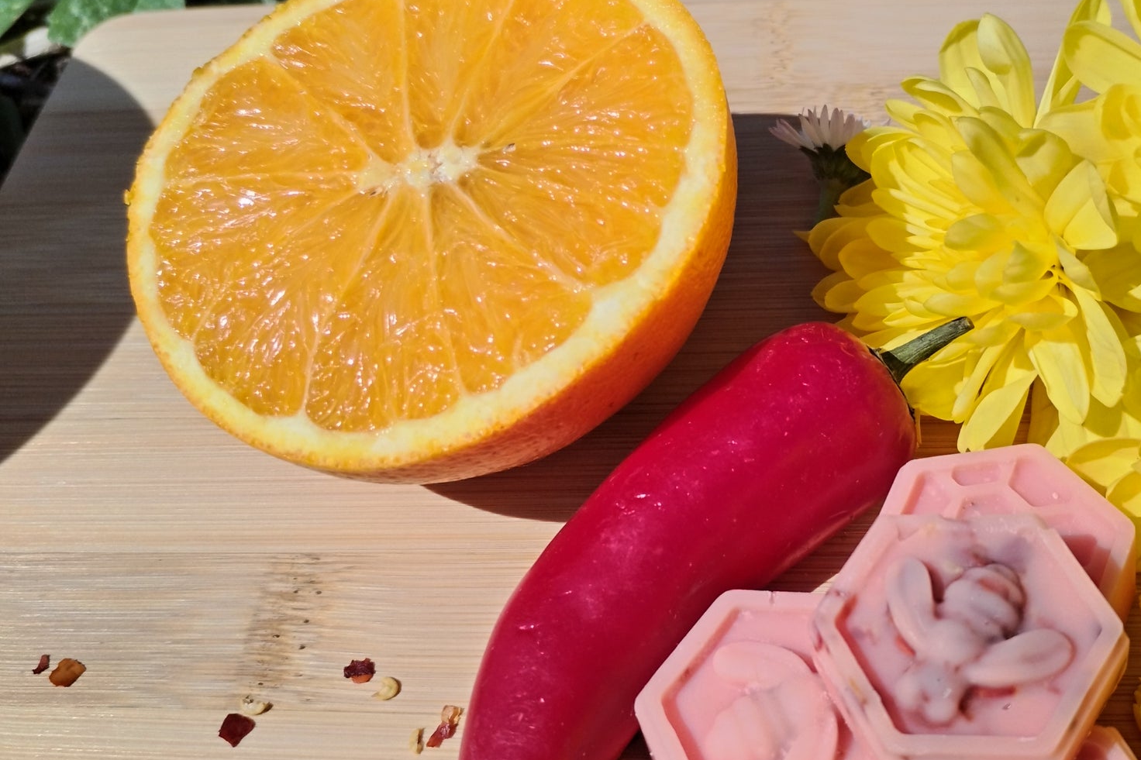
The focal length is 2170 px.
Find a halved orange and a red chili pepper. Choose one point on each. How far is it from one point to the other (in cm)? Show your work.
Halved orange: at (435, 214), depth ≈ 28.7 cm
Red chili pepper: at (640, 604), depth ≈ 27.3 cm
Offset across the image ≈ 5.7 cm
Depth offset = 28.7 − 27.3 = 1.4 cm
Straight-line distance = √(offset across the image² + depth offset²) = √(5.7² + 1.4²) = 5.9 cm
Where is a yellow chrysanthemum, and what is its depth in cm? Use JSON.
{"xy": [980, 244], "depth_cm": 26.4}
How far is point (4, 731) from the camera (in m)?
0.290
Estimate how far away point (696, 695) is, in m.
0.265
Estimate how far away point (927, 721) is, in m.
0.250
